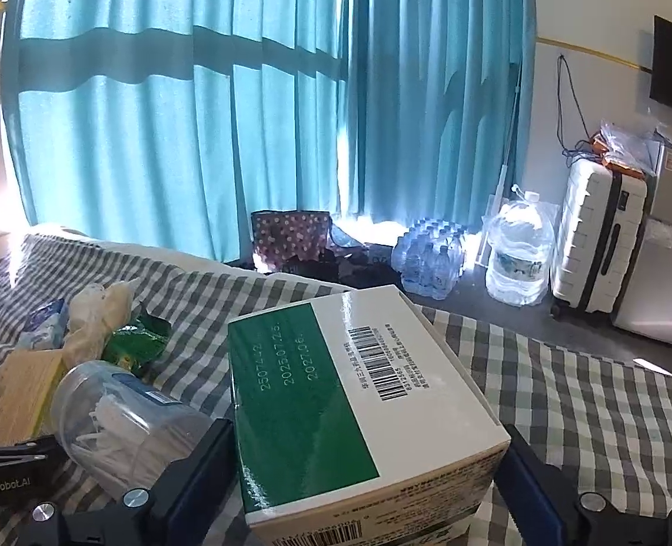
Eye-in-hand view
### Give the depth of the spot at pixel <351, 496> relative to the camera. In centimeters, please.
7.3 cm

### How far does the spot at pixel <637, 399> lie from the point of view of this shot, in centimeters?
15.8 cm

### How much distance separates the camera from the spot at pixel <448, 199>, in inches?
69.9 in

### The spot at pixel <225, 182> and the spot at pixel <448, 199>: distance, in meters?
1.104 m

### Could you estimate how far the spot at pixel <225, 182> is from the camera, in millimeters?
1233 mm

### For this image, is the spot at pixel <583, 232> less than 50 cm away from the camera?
No

